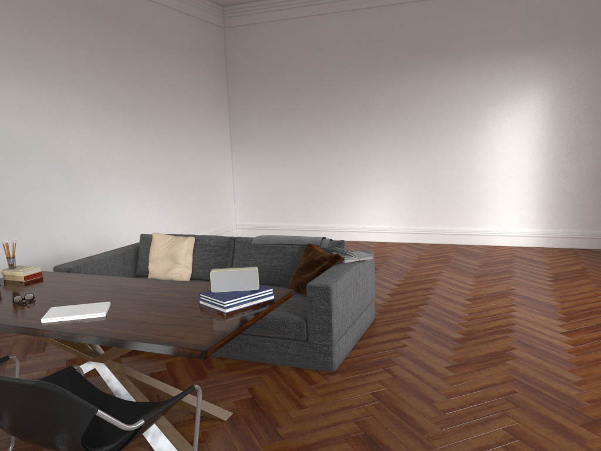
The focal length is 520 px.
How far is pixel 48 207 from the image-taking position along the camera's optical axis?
18.6 feet

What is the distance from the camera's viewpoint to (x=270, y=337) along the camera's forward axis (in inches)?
155

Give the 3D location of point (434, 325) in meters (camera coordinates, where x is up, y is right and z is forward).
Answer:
(-0.78, 1.19, 4.63)

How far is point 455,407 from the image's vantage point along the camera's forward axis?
3.20 m

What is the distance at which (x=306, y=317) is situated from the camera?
3872 millimetres

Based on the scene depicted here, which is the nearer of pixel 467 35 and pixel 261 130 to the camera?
pixel 467 35

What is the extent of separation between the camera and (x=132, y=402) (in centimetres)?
250

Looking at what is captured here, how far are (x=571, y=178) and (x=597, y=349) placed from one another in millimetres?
4110

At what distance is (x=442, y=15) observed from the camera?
7.63m

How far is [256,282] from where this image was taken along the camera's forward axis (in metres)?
3.00

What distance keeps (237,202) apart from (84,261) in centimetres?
482

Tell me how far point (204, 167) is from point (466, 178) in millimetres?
4156

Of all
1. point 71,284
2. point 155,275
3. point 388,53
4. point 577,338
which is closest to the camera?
point 71,284

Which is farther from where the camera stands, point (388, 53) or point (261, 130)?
point (261, 130)

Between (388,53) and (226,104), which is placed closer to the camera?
(388,53)

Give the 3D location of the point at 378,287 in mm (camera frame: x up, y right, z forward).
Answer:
(-573, 888, 5894)

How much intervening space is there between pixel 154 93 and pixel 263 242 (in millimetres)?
3633

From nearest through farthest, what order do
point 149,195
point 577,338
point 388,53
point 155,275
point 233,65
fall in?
point 577,338 < point 155,275 < point 149,195 < point 388,53 < point 233,65

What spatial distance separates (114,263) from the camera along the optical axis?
5093 millimetres

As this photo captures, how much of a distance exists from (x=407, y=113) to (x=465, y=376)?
532cm

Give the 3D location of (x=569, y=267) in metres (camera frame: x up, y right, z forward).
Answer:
(-0.38, 3.33, 6.44)

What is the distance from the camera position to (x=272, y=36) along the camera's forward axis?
8.66 m

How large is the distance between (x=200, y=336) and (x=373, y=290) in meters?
2.58
